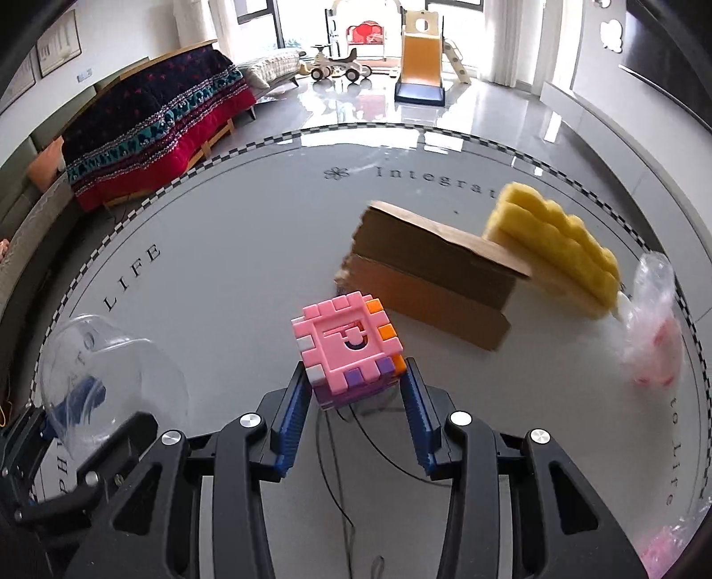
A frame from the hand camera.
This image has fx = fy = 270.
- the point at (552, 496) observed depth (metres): 0.04
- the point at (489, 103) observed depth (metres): 1.65
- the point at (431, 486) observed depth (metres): 0.11
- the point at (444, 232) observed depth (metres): 0.13
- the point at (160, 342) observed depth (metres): 0.16
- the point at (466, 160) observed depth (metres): 0.25
